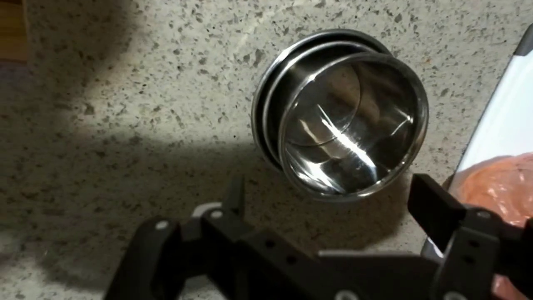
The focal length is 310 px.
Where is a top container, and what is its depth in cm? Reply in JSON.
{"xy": [354, 121], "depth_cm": 26.8}
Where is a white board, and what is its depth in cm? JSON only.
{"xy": [504, 112], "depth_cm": 31.8}
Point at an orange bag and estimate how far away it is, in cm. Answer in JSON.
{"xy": [499, 183], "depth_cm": 28.6}
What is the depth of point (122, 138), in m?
0.251
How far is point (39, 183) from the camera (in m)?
0.251
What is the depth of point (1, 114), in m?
0.224
